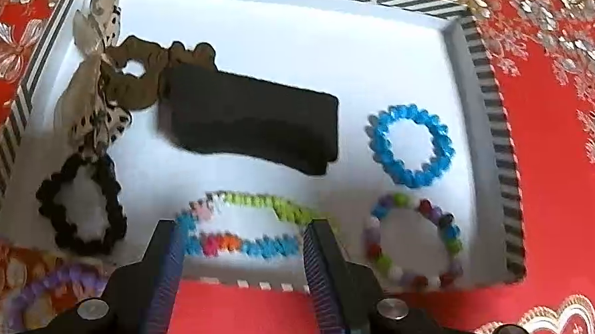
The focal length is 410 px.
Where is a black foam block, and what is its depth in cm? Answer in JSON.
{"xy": [220, 113], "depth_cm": 23.7}
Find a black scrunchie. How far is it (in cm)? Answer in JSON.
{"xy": [105, 179], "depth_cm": 23.5}
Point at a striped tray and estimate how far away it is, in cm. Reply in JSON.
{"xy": [376, 46], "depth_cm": 31.5}
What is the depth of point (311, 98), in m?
0.260
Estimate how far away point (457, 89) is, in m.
0.303
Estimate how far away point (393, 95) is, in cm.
29.4
